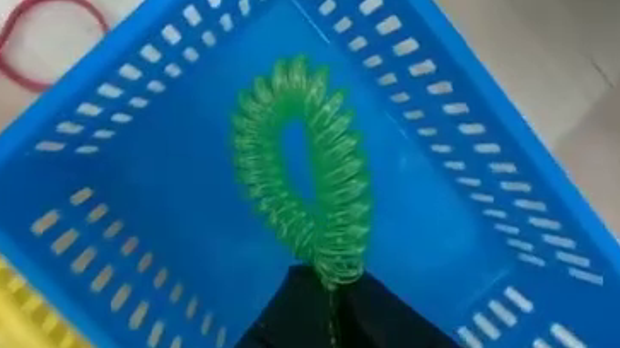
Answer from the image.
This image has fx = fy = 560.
From the lens, the blue basket located at (x=157, y=108) is about 173 mm away.
In this image, the depth of point (x=84, y=188) is roughly 167 mm.
The picture puts point (x=540, y=295) at a depth of 180 mm.
Comparing point (x=127, y=33) and point (x=233, y=212), the more distant object is point (x=233, y=212).
Point (x=23, y=229) has a depth from the camera of 130 mm.
The camera's distance to point (x=284, y=338) comes out to 73 mm.
The blue basket located at (x=157, y=108) and point (x=23, y=229) are 59 mm apart.
